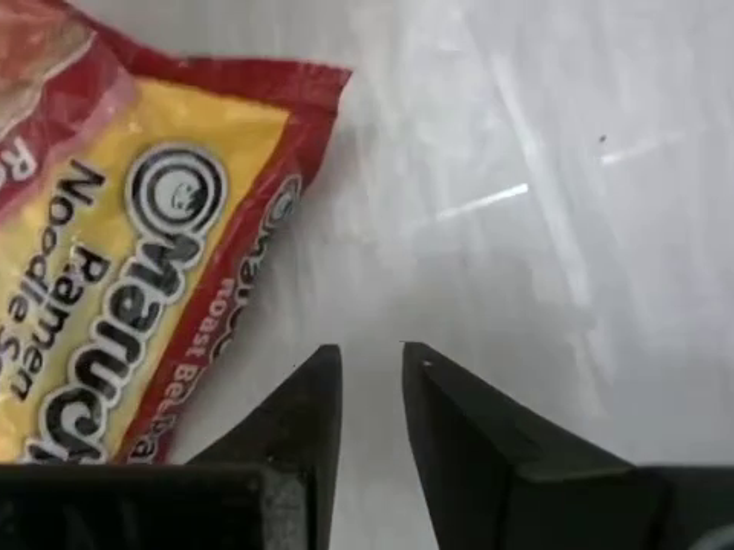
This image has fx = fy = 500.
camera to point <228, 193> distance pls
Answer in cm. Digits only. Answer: 10.0
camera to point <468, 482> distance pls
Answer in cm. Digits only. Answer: 7.2
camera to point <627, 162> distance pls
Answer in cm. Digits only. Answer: 11.4
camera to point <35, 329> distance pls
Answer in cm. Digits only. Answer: 9.9
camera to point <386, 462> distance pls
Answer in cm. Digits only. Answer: 11.9
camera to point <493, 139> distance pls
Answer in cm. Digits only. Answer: 12.0
